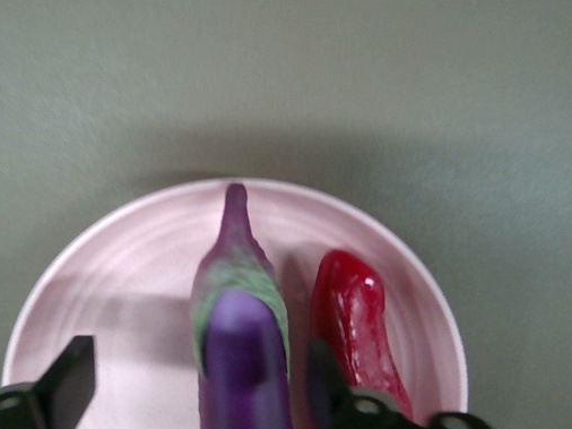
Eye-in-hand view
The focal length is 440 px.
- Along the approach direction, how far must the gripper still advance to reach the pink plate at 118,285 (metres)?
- Close to 0.037 metres.
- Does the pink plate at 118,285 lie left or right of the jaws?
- left
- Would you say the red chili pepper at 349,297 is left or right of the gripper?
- Should be right.
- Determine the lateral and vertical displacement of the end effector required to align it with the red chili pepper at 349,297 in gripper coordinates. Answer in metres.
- Move the gripper 0.059 metres to the right and 0.024 metres up.
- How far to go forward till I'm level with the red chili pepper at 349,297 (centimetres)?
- 1.3 centimetres along the approach axis.
